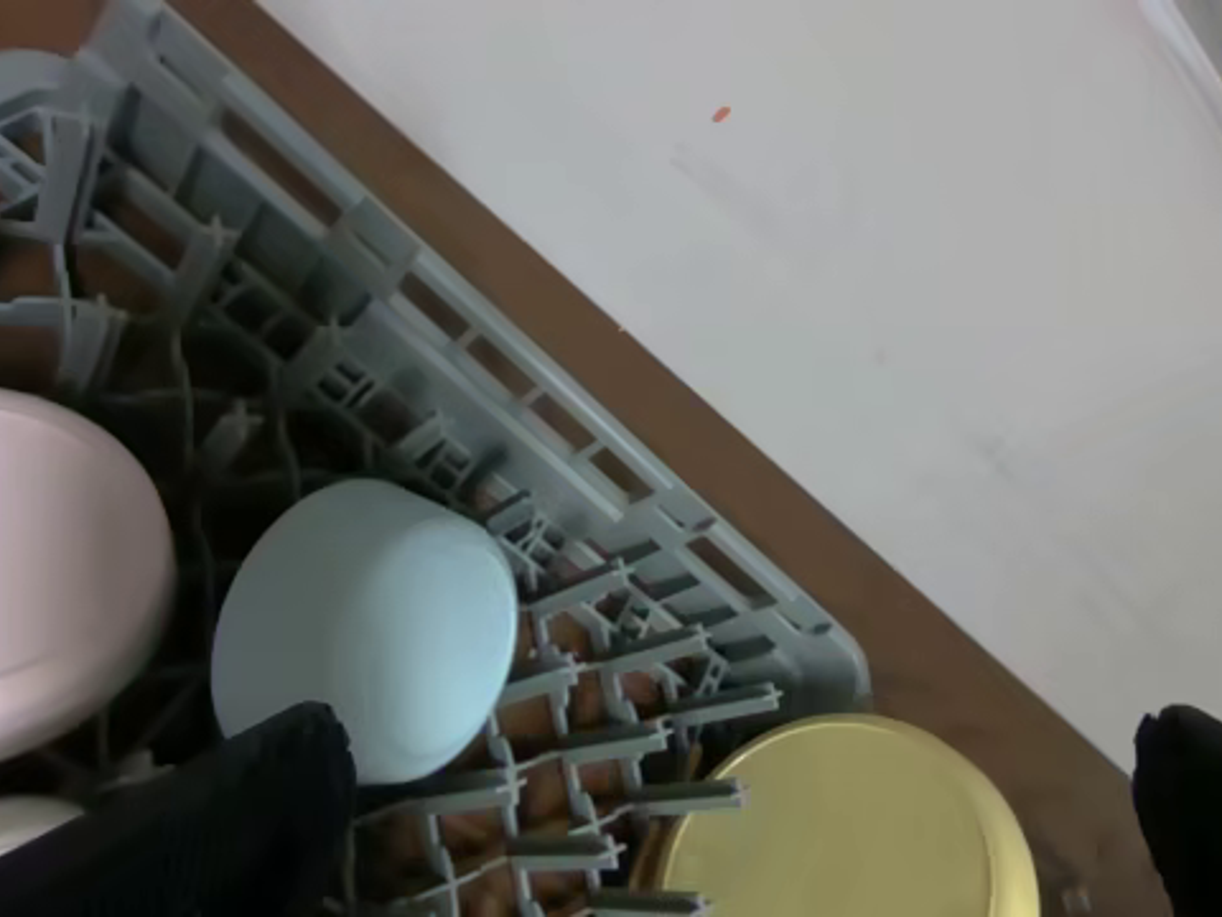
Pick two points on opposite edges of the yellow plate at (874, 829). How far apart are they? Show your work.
Actual size ≈ 15.7 cm
Opposite edges: (688, 816), (1011, 816)
Size in the image = 1011 − 688 = 323 px
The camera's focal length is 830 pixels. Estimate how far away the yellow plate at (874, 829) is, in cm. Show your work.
Distance from the camera = focal length × actual size / size in the image = 830 × 15.7 / 323 = 40.3 cm
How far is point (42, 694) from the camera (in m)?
0.234
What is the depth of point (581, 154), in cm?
48.3
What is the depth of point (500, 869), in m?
0.383
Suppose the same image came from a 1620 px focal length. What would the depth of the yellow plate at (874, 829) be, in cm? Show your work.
Distance from the camera = focal length × actual size / size in the image = 1620 × 15.7 / 323 = 78.7 cm
